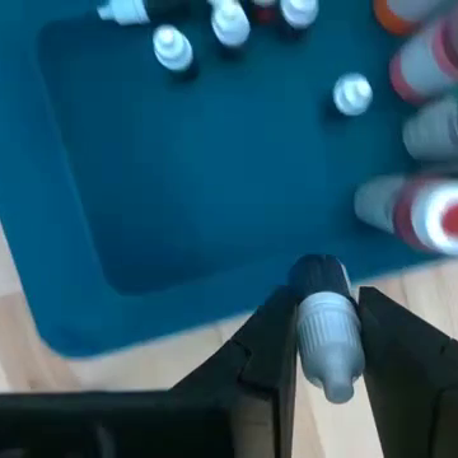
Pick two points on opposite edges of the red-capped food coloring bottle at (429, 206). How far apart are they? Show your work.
Actual span ≈ 3.2 cm
Endpoints: (424, 249), (433, 177)
Span in pixels = √((433 - 424)² + (249 - 177)²) = 73 px
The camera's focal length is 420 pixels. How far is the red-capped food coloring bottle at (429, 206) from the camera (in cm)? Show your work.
Depth = focal length · actual span / span in pixels = 420 · 3.2 / 73 = 18.4 cm
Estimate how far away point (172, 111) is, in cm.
24.8
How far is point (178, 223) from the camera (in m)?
0.256
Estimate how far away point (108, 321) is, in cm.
21.7
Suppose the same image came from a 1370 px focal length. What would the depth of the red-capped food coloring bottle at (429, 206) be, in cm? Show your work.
Depth = focal length · actual span / span in pixels = 1370 · 3.2 / 73 = 60.1 cm
